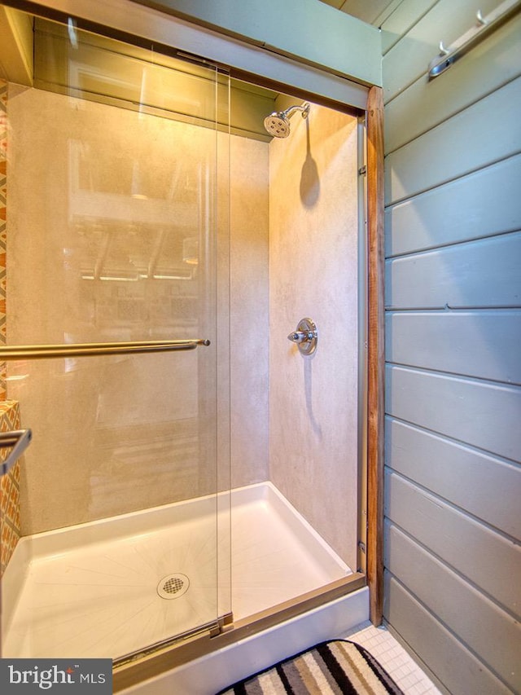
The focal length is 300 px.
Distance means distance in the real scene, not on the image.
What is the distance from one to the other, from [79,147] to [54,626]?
196cm

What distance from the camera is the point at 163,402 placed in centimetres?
164

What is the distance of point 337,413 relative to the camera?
51.4 inches

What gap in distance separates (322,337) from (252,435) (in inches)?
33.3

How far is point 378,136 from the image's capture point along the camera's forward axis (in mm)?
1053

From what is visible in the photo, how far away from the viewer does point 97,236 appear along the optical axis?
4.83ft

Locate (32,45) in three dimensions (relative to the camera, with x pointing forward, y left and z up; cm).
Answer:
(126, 95, 126)

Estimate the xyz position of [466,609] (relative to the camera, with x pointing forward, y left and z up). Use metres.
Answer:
(0.84, -0.57, -0.73)

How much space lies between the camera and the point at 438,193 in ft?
2.89

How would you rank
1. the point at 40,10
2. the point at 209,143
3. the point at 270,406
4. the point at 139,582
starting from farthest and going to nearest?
1. the point at 270,406
2. the point at 209,143
3. the point at 139,582
4. the point at 40,10

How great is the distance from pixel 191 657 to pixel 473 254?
4.63 ft

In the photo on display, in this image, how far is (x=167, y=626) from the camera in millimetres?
1033

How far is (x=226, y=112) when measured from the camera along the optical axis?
149 cm

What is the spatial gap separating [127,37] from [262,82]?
0.41 meters

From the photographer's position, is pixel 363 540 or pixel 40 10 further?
pixel 363 540

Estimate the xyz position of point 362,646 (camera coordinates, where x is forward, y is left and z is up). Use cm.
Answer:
(106, -36, -105)

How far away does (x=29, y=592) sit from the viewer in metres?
1.23

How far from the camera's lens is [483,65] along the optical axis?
30.0 inches

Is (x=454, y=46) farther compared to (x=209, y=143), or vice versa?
(x=209, y=143)

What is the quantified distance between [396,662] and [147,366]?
60.5 inches

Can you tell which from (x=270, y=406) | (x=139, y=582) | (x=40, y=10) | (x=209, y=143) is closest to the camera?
(x=40, y=10)

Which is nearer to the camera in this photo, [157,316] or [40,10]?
[40,10]

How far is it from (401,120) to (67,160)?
141 cm
